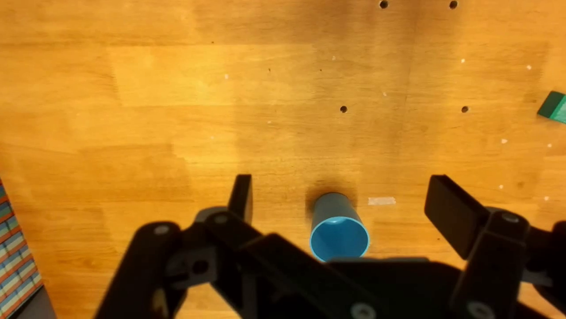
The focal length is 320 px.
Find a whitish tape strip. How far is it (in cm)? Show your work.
Position in the image: (374, 200)
Edges: (368, 201), (395, 200)
Span in the image = √((395 - 368)² + (201 - 200)²) = 27 px
Real span ≈ 4.1 cm
Distance from the camera = focal length · real span / span in the image = 320 · 4.1 / 27 = 48.6 cm
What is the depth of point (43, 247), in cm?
56.2
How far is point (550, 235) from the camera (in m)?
0.112
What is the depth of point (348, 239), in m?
0.464
